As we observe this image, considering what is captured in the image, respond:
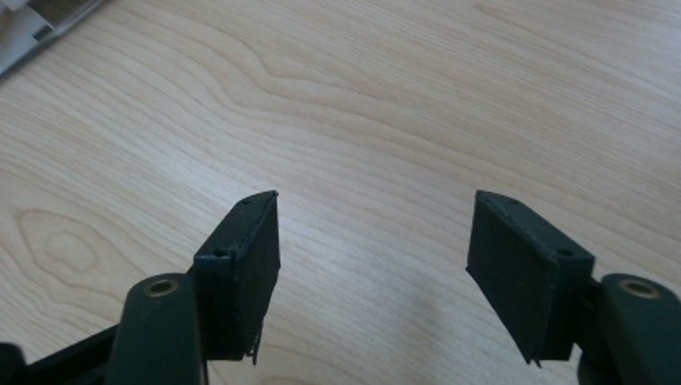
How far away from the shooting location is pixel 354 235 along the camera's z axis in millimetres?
150

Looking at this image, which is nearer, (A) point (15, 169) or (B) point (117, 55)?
(A) point (15, 169)

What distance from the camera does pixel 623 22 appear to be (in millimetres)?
205

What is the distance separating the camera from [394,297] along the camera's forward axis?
0.139 meters

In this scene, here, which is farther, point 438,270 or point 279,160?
point 279,160

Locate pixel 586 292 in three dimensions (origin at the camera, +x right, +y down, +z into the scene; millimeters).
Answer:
(47, 19, 68)

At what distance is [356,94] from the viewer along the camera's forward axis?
18.3 centimetres

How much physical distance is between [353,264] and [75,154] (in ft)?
0.455

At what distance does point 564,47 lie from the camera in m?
0.197

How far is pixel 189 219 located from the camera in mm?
154

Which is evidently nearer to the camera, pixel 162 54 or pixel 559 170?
pixel 559 170

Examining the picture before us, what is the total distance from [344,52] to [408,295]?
5.18 inches

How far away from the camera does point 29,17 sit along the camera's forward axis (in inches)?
7.42

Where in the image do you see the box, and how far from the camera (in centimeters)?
(34, 25), 19.2 centimeters

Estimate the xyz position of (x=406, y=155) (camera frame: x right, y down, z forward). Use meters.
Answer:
(0.030, -0.017, 0.167)

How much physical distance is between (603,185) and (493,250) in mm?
108

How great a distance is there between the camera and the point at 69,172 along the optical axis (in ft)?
0.541

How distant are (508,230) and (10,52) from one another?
0.806 ft
